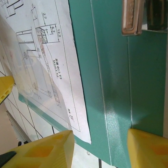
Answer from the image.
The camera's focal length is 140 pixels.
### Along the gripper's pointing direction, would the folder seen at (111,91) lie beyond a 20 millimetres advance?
No

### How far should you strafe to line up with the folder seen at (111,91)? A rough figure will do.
Approximately 7 millimetres to the right.

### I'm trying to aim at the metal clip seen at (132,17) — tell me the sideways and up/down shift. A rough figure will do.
Slide 11 millimetres to the right and 72 millimetres up.

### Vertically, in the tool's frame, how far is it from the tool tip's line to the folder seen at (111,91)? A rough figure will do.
Should be 31 millimetres up.

